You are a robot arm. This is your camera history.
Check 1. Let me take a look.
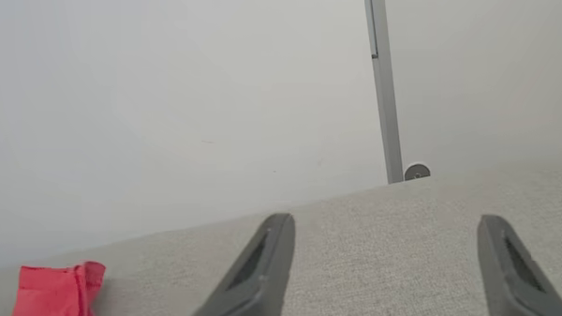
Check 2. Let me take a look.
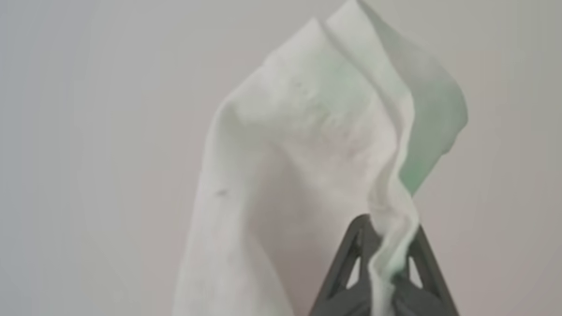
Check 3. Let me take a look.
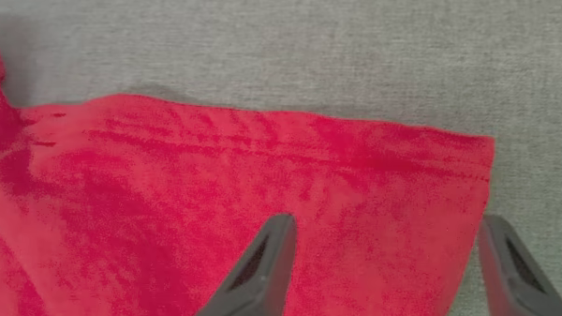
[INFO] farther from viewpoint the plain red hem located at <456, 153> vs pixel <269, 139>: pixel <269, 139>
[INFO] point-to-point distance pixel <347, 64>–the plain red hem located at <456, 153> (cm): 6
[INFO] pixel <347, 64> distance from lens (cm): 18
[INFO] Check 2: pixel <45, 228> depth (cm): 46
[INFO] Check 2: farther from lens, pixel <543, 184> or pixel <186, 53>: pixel <186, 53>
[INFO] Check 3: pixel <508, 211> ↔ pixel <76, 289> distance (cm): 17
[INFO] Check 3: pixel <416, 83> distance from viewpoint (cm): 17
